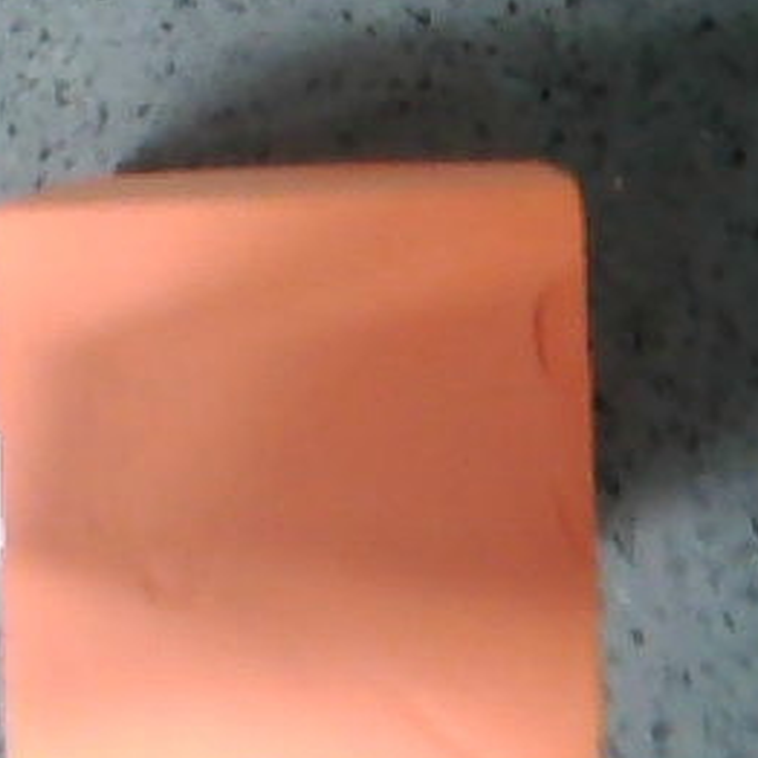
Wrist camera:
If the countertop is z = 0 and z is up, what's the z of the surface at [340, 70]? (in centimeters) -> 0.0 cm
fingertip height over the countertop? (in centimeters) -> 8.9 cm
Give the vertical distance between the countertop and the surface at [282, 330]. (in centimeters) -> 5.9 cm
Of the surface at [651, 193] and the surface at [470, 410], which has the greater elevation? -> the surface at [470, 410]
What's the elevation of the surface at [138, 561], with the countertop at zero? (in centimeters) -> 5.9 cm
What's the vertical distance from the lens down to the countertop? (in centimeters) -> 20.3 cm
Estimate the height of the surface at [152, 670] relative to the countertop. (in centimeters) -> 5.9 cm
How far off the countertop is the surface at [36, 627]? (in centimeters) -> 5.9 cm
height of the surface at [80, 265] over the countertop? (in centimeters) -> 5.8 cm
